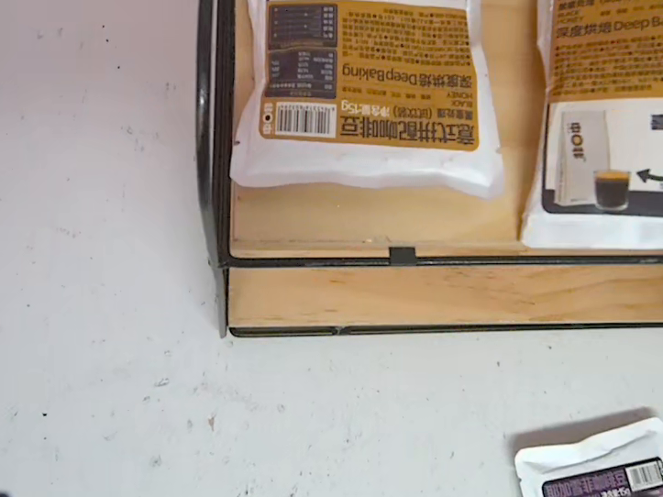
(1) what depth is the surface at [37, 33] at
Round it. Reply in plain English.
Solution: The surface at [37, 33] sits about 40 cm away.
(2) So how far away from us is the surface at [139, 182] in this picture? Round it. Reply in plain English.
Solution: The depth is 39 cm.
(3) For this image, determine the depth of the surface at [425, 120]. Round it. Reply in plain English.
Solution: Somewhere near 22 cm.
(4) With the surface at [381, 196] as zero, what's the depth of the surface at [75, 187]? Round it. Reply in plain English.
Solution: Estimated 15 cm.
